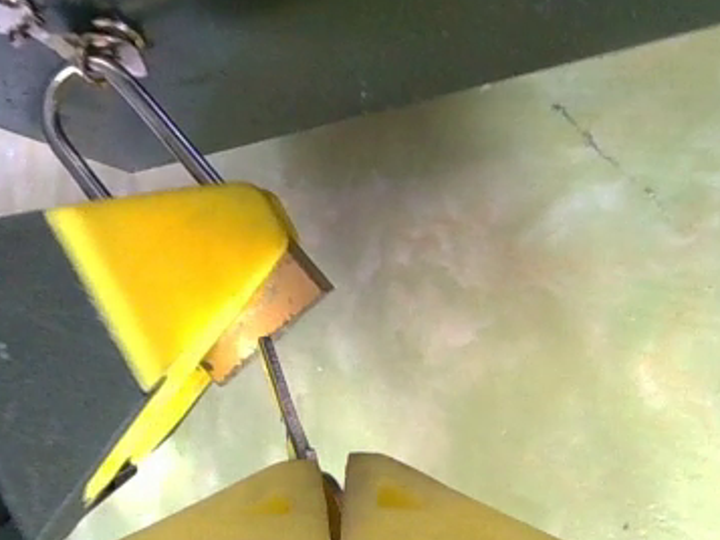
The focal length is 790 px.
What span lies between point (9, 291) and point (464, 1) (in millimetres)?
91

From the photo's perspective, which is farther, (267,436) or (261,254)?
(267,436)

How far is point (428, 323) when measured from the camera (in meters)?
0.21

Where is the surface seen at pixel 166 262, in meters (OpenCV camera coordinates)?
(-0.033, -0.001, 0.134)

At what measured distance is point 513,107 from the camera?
19.2 centimetres

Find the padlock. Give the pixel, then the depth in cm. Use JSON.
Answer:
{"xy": [301, 285], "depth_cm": 15.0}

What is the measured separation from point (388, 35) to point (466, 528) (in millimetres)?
100

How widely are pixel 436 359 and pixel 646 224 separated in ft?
0.22

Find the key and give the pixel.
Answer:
[287, 408]

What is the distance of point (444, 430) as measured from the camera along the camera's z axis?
8.15 inches

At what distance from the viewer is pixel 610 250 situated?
170mm

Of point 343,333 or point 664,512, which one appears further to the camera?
point 343,333

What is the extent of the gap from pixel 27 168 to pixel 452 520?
49.6cm

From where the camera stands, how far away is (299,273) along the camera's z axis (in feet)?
0.49

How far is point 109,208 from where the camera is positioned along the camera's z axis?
13.2cm

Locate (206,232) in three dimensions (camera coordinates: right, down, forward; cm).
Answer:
(-2.7, -0.7, 13.9)

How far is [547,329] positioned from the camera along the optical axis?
0.18 m

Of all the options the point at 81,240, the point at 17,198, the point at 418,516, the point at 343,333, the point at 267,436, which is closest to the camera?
the point at 418,516

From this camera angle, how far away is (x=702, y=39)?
15.4cm
